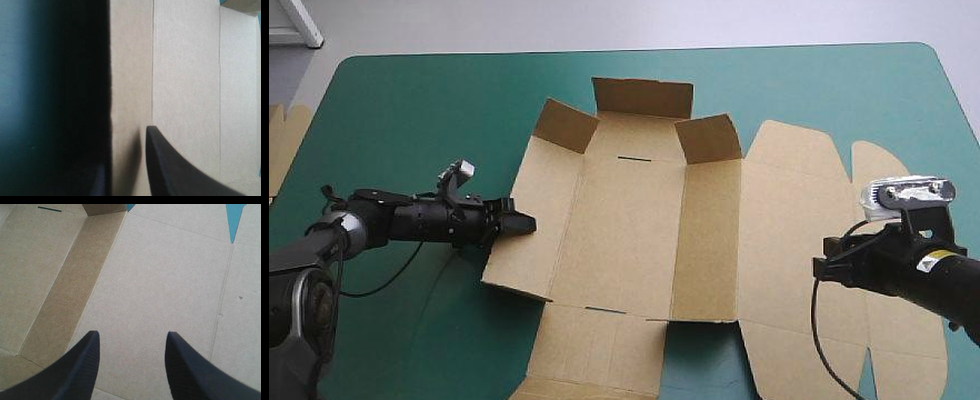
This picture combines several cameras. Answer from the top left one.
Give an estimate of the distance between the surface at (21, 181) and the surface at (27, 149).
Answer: 14 mm
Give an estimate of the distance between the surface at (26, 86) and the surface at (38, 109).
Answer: 12 mm
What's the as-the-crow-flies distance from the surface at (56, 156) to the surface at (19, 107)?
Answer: 31 mm
